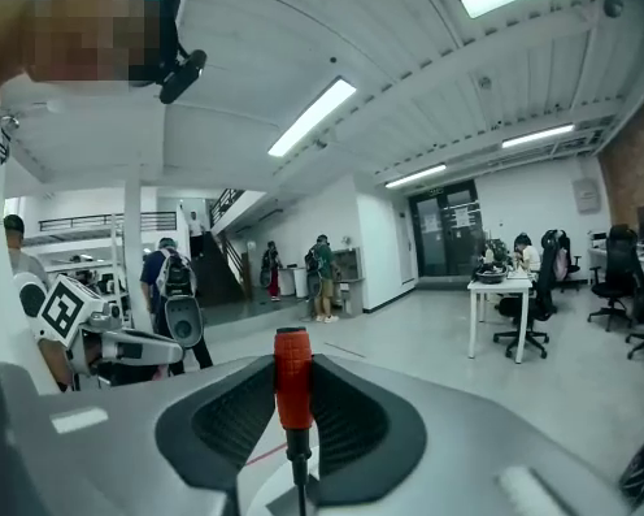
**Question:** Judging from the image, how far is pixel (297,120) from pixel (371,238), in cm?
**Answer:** Approx. 272.9 centimetres

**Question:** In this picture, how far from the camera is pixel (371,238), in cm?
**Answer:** Approx. 387.0 centimetres

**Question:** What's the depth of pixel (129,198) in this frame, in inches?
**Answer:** Approx. 76.0 inches

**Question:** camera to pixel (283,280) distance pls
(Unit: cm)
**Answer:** Approx. 484.9 centimetres

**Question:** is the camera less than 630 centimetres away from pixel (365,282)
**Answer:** Yes

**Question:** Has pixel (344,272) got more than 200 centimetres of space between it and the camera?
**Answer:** Yes

